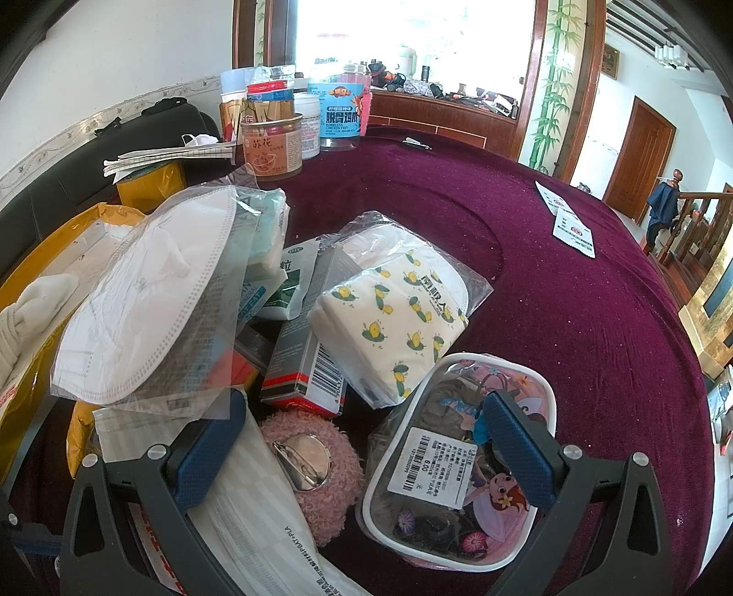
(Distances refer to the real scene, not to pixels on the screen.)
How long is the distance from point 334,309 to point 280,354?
39 millimetres

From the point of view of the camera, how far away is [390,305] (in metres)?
0.122

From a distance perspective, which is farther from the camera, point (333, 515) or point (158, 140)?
point (158, 140)

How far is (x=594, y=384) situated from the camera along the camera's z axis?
14.7 centimetres

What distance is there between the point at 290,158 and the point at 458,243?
0.236m

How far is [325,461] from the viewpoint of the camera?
0.093m

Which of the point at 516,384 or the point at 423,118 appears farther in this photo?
the point at 423,118

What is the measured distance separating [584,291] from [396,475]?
0.842ft

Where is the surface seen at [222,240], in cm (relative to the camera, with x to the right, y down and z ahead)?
(-5.9, -2.8, 10.4)

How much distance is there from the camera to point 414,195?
0.314 metres

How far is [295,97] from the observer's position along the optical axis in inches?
12.67

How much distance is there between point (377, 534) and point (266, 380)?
8.1 cm

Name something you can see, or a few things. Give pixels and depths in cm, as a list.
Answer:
- pink fuzzy puff (316, 477): 8.9 cm
- cartoon pouch (458, 463): 9.2 cm
- blue jar (341, 115): 38.5 cm

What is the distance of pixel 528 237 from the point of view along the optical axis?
0.279m

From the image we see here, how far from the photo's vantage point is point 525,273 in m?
0.228

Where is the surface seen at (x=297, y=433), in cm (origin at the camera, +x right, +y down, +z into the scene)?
(-2.6, 4.8, 9.9)

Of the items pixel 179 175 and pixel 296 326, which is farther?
pixel 179 175

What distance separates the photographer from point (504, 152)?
90.1 cm
